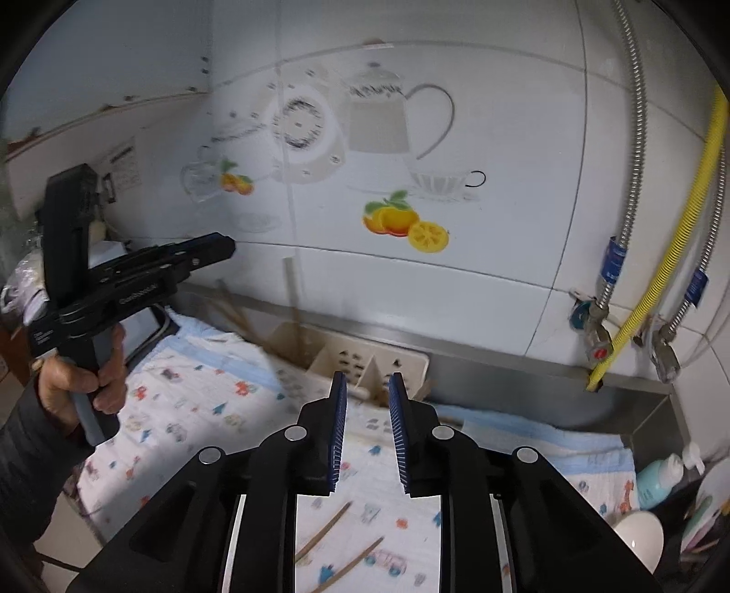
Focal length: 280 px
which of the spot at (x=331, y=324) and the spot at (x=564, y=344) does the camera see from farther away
The spot at (x=331, y=324)
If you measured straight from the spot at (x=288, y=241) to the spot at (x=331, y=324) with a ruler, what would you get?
5.3 in
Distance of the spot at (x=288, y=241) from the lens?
14.7 in
